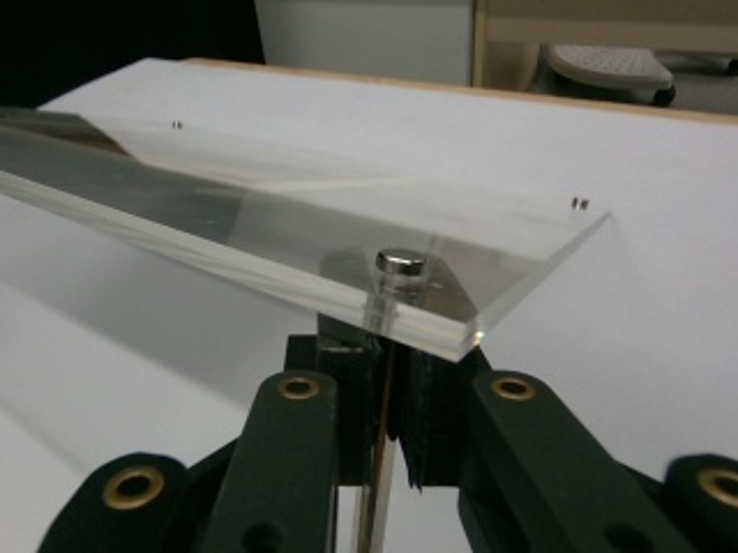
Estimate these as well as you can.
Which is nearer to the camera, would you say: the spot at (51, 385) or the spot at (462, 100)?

spot at (51, 385)

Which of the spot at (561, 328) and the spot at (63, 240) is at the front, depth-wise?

spot at (561, 328)

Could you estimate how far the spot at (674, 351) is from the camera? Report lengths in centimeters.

20.1

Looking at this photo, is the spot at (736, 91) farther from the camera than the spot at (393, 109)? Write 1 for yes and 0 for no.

1

